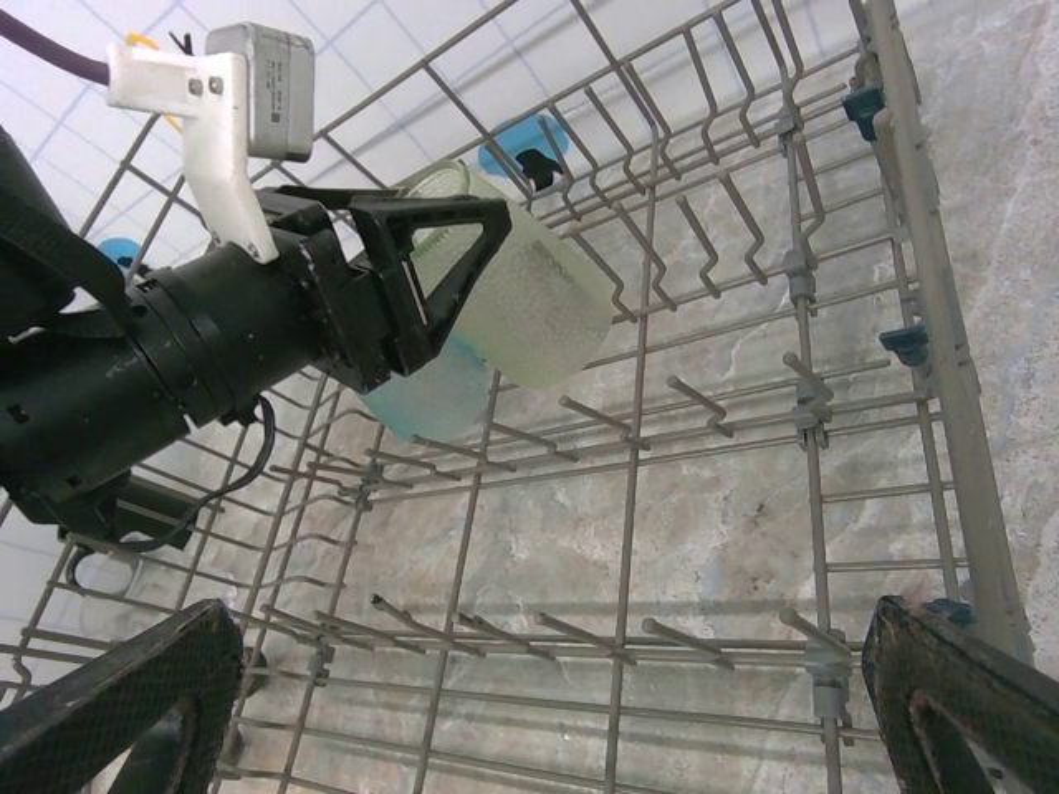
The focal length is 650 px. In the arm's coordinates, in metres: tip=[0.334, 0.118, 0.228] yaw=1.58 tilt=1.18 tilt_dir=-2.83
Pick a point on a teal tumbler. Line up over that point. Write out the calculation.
Teal tumbler: at (422, 399)
Where the gripper would land: (896, 775)
Gap right in the image ≈ -0.184 m
Gap up in the image ≈ 0.197 m
Image right, in the arm's axes = (cos(yaw), sin(yaw)) = (cos(1.58), sin(1.58)) = (-0.009, 1.000)
Image up, in the arm's axes = (-sin(yaw), cos(yaw)) = (-1.000, -0.009)
Move = gap right × image right + gap up × image up = -0.184 × (-0.009, 1.000) + 0.197 × (-1.000, -0.009) = (-0.195, -0.186) m
Goal = tip + move = (0.334, 0.118) + (-0.195, -0.186) = (0.139, -0.068) m
Distance to move = √((-0.195)² + (-0.186)²) = 0.269 m
Lined up before the move (within 0.02 m)? 0.269 ≥ 0.02, so no
